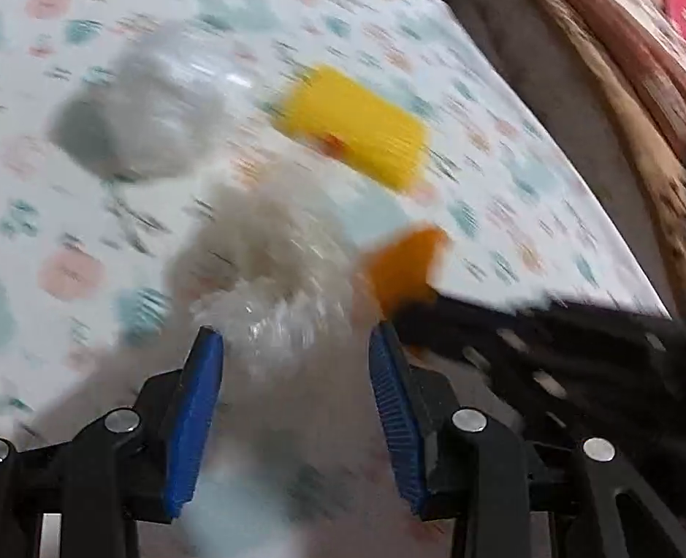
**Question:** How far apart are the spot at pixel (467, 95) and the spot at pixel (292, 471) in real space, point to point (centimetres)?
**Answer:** 29.4 cm

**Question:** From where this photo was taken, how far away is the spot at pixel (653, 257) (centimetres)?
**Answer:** 47.1 cm

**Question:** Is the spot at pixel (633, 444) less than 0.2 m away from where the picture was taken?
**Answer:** Yes

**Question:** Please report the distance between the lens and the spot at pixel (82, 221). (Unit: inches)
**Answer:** 6.1 in

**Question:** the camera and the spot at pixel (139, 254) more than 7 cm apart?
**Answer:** Yes

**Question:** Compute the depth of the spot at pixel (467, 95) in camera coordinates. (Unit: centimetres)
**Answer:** 32.1 cm

